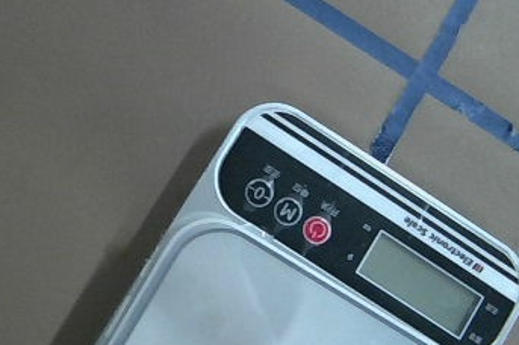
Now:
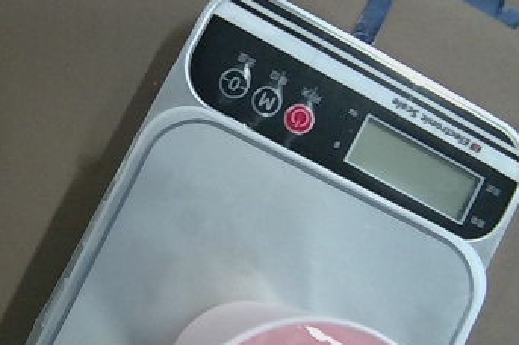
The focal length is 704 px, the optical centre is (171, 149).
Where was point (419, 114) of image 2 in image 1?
[428, 232]
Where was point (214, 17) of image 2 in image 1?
[244, 129]
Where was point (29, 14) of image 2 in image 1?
[70, 110]
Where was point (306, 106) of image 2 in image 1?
[324, 219]
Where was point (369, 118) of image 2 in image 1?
[382, 234]
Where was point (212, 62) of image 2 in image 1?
[240, 172]
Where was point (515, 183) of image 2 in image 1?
[512, 304]
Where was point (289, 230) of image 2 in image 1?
[301, 338]
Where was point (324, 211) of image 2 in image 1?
[335, 321]
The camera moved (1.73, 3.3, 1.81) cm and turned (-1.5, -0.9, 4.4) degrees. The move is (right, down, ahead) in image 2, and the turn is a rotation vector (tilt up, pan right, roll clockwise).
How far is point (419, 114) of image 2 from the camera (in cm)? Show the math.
Match in image 1: (428, 232)
Lens distortion: small
With the camera's turn undone = (428, 232) rotated by (1.5, 0.9, -4.4) degrees = (445, 193)
Shift in y = 193 - 114 = 79 px
Pixels from centre = 193 - 149 = 44 px
Depth = (focal length · move down - pixels from centre · move ahead) / shift = (704 · 3.3 - 44 · 1.81) / 79 = (2323.2 - 79.64) / 79 = 2243.56 / 79 = 28.4 cm
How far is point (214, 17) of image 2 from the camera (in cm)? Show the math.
Match in image 1: (244, 129)
Lens distortion: small
With the camera's turn undone = (244, 129) rotated by (1.5, 0.9, -4.4) degrees = (253, 105)
Shift in y = 105 - 17 = 88 px
Pixels from centre = 105 - 149 = -44 px
Depth = (focal length · move down - pixels from centre · move ahead) / shift = (704 · 3.3 - (-44) · 1.81) / 88 = (2323.2 - (-79.64)) / 88 = 2402.84 / 88 = 27.3 cm
